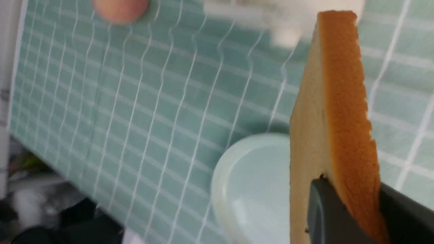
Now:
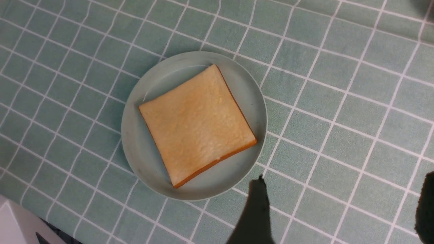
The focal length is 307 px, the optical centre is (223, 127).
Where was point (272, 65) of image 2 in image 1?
hidden
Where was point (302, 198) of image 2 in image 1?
out of view
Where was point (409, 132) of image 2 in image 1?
out of view
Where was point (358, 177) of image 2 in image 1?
out of view
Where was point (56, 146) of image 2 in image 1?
[159, 202]
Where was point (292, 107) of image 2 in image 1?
hidden
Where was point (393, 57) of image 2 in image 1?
out of view
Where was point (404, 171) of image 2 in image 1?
out of view
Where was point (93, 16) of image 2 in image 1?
[173, 78]
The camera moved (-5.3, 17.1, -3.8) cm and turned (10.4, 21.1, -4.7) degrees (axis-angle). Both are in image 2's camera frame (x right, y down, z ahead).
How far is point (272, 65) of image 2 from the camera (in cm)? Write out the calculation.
Match in image 1: hidden, so can't triangulate
Estimated depth ≈ 40.0 cm
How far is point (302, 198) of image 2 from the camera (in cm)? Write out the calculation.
Match in image 1: out of view, so can't triangulate
Estimated depth ≈ 35.8 cm
